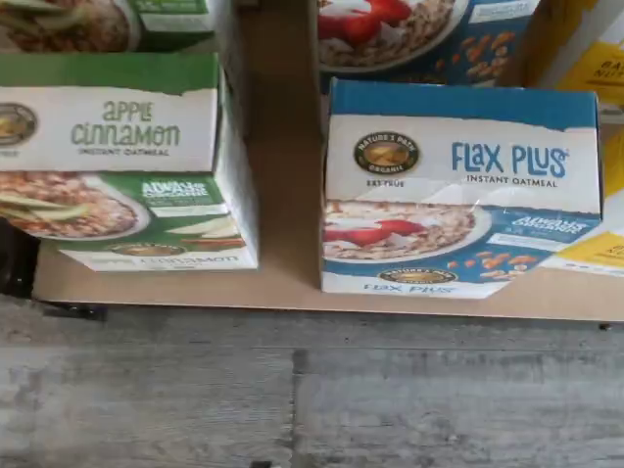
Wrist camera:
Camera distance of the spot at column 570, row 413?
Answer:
50.8cm
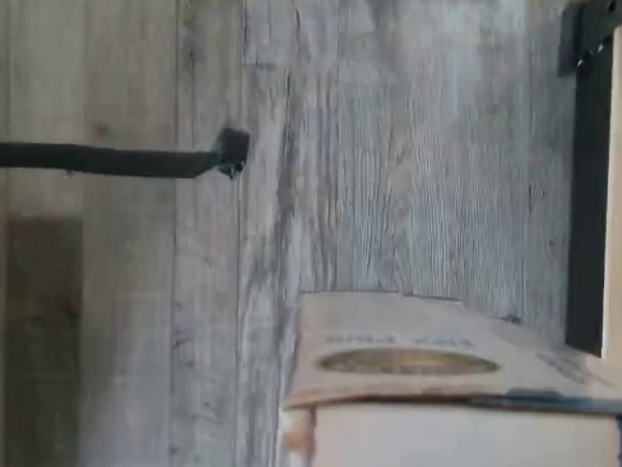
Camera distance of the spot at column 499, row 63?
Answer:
55.6cm
